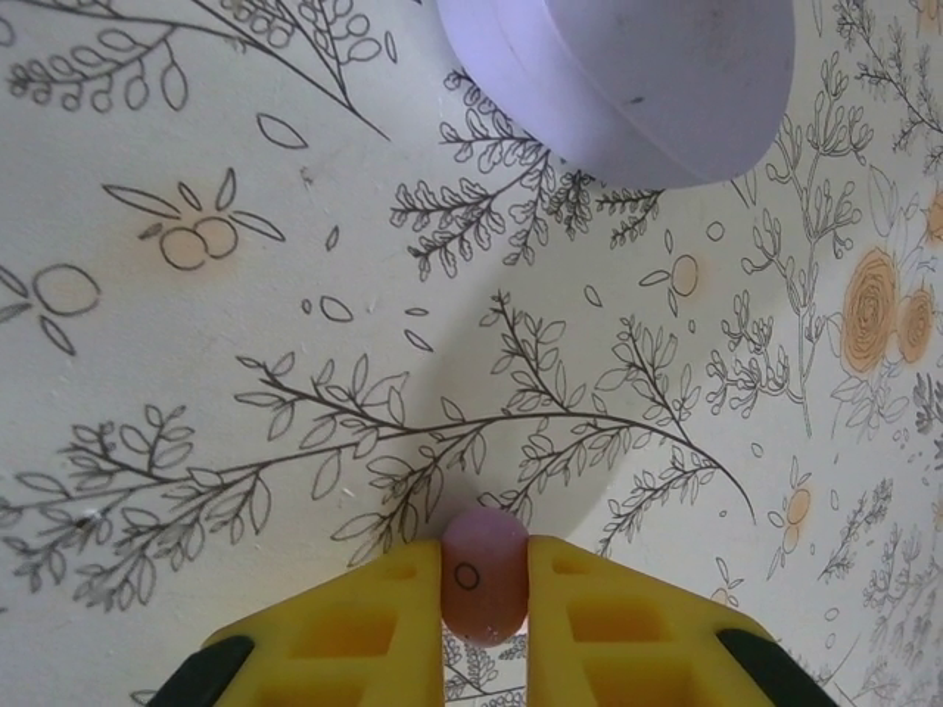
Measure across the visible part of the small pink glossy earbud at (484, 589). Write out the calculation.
Real span ≈ 2.1 cm
Edge pixels: (484, 507), (484, 645)
Span in pixels = 645 - 507 = 138 px
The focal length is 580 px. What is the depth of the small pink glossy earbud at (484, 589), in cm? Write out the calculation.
Distance from the camera = focal length · real span / span in pixels = 580 · 2.1 / 138 = 8.8 cm
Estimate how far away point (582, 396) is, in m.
0.111
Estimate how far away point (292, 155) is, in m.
0.073
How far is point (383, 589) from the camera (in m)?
0.074
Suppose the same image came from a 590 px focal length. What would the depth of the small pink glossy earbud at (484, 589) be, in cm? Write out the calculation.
Distance from the camera = focal length · real span / span in pixels = 590 · 2.1 / 138 = 9.0 cm
